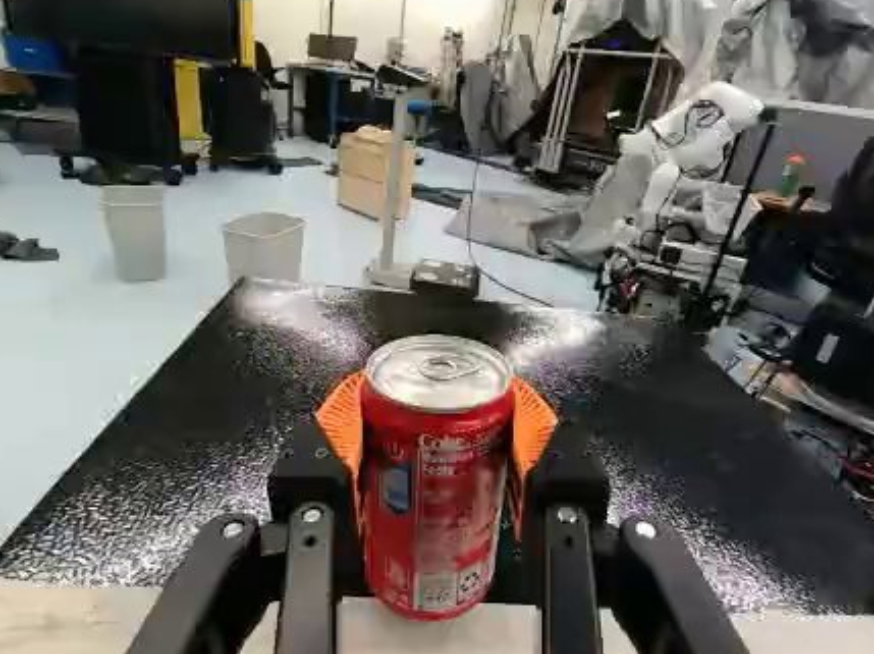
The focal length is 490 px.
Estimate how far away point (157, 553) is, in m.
0.23
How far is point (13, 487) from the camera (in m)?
1.16
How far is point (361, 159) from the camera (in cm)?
348.5
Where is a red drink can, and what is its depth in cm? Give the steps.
Pixel: (437, 510)
Edges: (438, 335), (438, 616)
Apparent size = 616 - 335 = 281 px
Real size ≈ 11.3 cm
Depth = focal length × real size / apparent size = 490 × 11.3 / 281 = 19.7 cm
